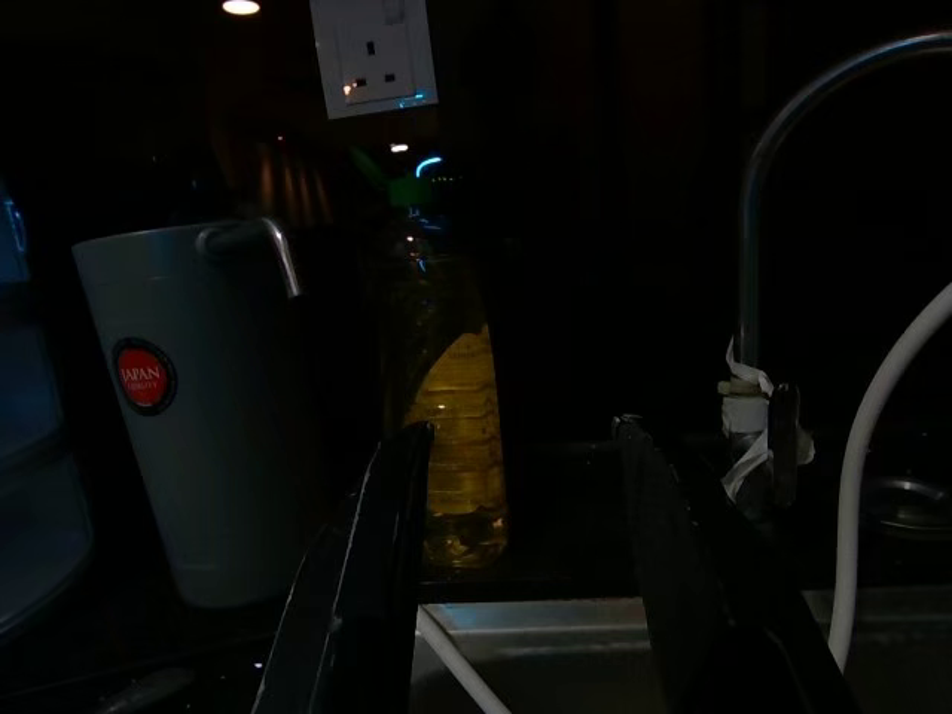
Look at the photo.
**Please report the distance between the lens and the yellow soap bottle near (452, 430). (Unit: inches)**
16.0 inches

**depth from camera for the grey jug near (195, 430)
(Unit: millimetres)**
349 millimetres

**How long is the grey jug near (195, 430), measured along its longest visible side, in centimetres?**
23.5 centimetres

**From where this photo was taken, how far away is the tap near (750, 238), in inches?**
14.3 inches

